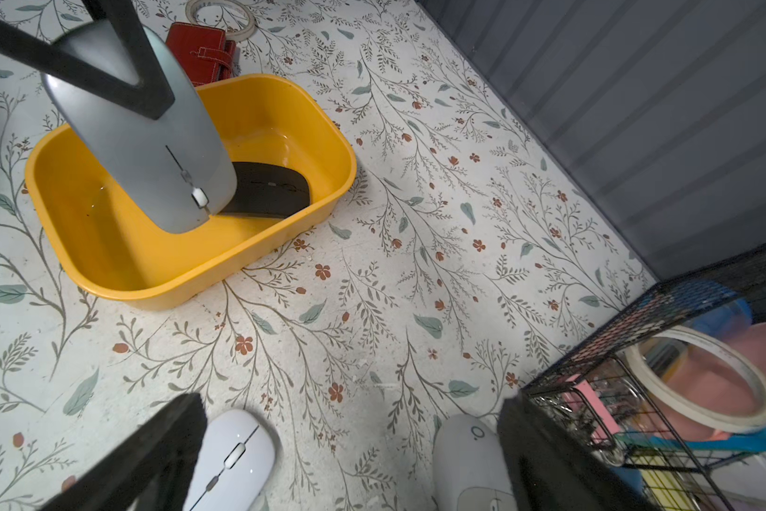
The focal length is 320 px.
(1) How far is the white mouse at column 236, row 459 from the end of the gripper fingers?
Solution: About 0.175 m straight-line.
